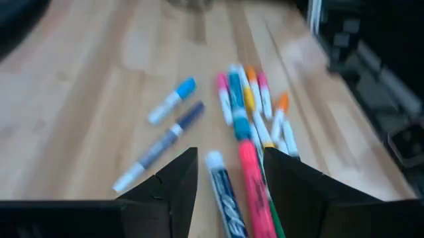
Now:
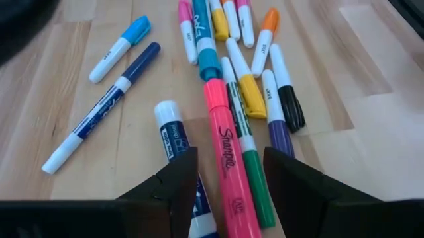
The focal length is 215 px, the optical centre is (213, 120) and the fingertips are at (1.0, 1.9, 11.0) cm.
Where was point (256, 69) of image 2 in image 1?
[274, 138]
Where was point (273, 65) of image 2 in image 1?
[286, 138]
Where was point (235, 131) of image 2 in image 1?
[263, 182]
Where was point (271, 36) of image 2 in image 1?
[284, 115]
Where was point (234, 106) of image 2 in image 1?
[260, 163]
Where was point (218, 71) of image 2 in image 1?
[249, 135]
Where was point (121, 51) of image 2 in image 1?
[174, 103]
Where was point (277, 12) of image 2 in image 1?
[288, 98]
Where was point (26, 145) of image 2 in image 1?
[95, 166]
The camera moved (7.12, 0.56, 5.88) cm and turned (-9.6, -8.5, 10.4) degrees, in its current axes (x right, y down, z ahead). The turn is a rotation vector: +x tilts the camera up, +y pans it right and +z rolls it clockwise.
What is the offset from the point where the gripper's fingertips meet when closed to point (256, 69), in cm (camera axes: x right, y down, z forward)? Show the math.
Match in image 1: (274, 138)
Lens distortion: small
Corrected for the turn = (274, 138) rotated by (9.6, 8.5, -10.4) degrees = (310, 87)
Parallax in x = 310 − 256 = 54 px
Pixels from centre = 310 − 213 = 97 px
Depth = (focal length × move right − pixels from centre × move ahead) / parallax = (215 × 7.12 − 97 × 5.88) / 54 = (1530.8 − 570.36) / 54 = 960.44 / 54 = 17.8 cm
Right of the camera = (x − centre x) × depth / focal length = (256 − 213) × 17.8 / 215 = 3.6 cm
Down from the camera = (y − centre y) × depth / focal length = (69 − 120) × 17.8 / 215 = -4.2 cm
From the fingertips = (right, down, depth) − fingertips = (3.6, -4.2, 17.8) − (1.0, 1.9, 11.0) = (2.6, -6.1, 6.8) cm
Between the fingers? no
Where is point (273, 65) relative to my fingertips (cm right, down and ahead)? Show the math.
Match in image 1: (286, 138)
Lens distortion: small
Corrected for the turn = (286, 138) rotated by (9.6, 8.5, -10.4) degrees = (323, 85)
Parallax in x = 323 − 273 = 50 px
Pixels from centre = 323 − 213 = 110 px
Depth = (focal length × move right − pixels from centre × move ahead) / parallax = (215 × 7.12 − 110 × 5.88) / 50 = (1530.8 − 646.8) / 50 = 884 / 50 = 17.7 cm
Right of the camera = (x − centre x) × depth / focal length = (273 − 213) × 17.7 / 215 = 4.9 cm
Down from the camera = (y − centre y) × depth / focal length = (65 − 120) × 17.7 / 215 = -4.5 cm
From the fingertips = (right, down, depth) − fingertips = (4.9, -4.5, 17.7) − (1.0, 1.9, 11.0) = (3.9, -6.4, 6.7) cm
Between the fingers? no
